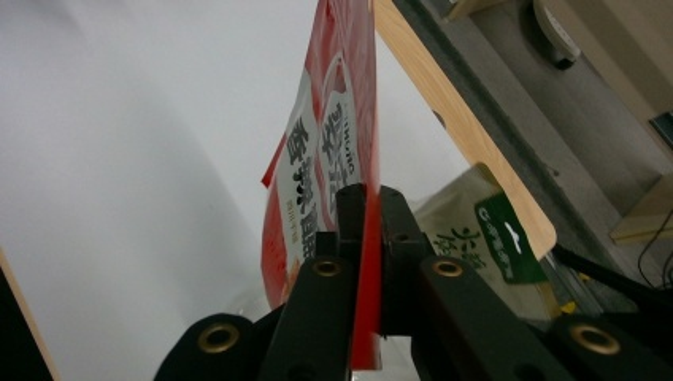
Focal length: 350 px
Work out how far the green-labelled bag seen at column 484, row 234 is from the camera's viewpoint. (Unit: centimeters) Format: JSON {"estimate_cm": 29.7}
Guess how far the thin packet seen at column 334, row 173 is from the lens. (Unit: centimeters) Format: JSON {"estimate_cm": 13.5}
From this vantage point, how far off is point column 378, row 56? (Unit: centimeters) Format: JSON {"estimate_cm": 49.8}
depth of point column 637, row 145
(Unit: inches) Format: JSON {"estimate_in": 64.5}
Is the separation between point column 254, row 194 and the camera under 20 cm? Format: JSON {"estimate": false}
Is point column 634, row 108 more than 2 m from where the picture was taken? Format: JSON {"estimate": false}
